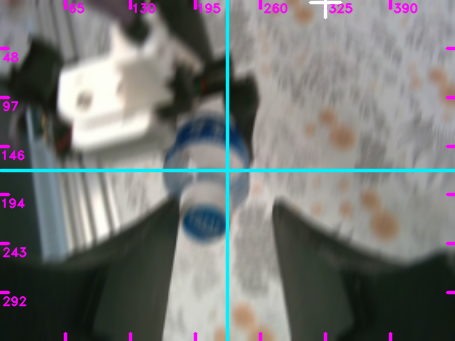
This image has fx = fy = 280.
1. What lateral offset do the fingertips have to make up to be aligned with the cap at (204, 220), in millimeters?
For the cap at (204, 220): 12 millimetres to the left.
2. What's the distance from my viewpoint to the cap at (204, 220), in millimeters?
I'd estimate 152 millimetres.
